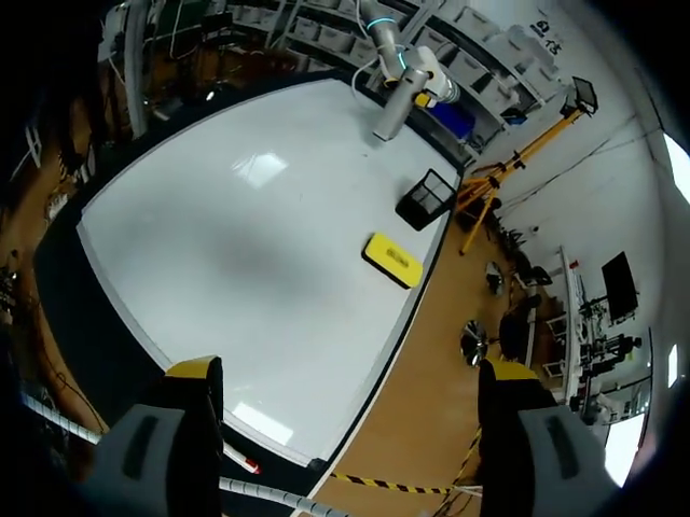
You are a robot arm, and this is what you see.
Input: What is the maximum extent of the yellow eraser at (382, 252)?
Output: My estimate is 11.5 cm.
Input: Estimate how far from the lens the yellow eraser at (382, 252) is.
Output: Looks like 37.5 cm.
